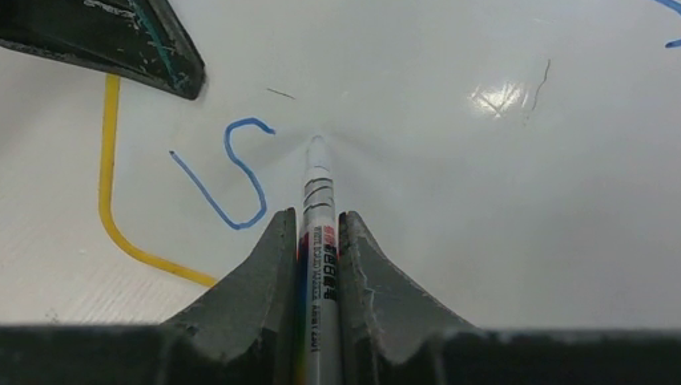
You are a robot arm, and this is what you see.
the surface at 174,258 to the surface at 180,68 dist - 9.8 cm
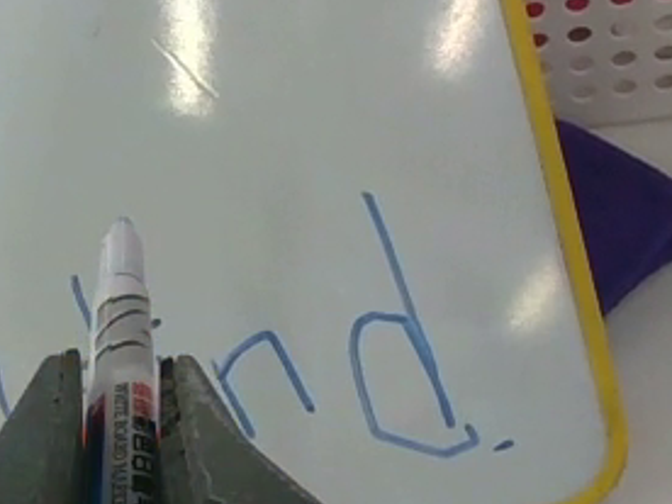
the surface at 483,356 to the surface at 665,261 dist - 11.1 cm
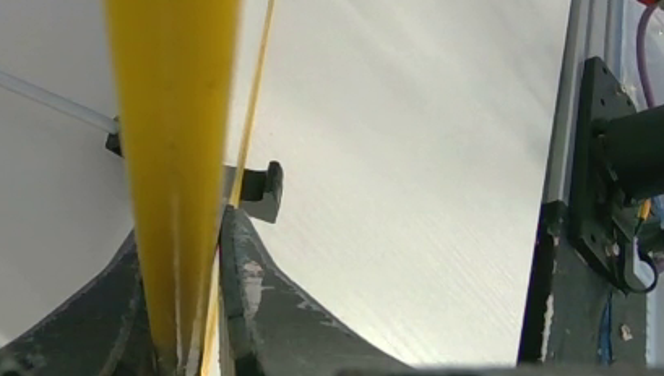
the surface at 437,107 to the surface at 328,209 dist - 12.9 cm
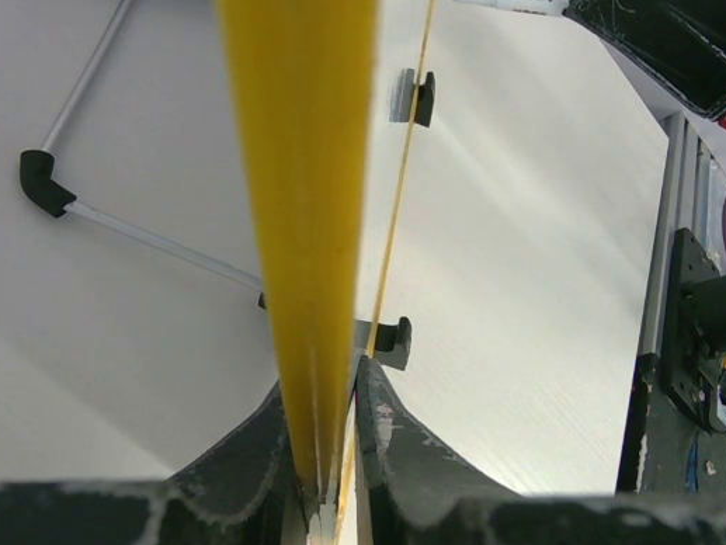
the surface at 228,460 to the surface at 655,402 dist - 44.0 cm
